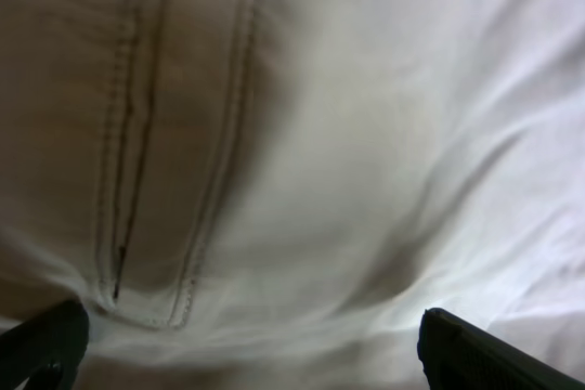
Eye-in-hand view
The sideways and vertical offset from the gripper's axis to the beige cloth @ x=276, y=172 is 7 mm to the right and 37 mm up.
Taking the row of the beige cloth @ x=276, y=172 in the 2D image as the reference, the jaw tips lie below it.
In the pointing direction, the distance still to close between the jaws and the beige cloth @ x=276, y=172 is 14 mm.
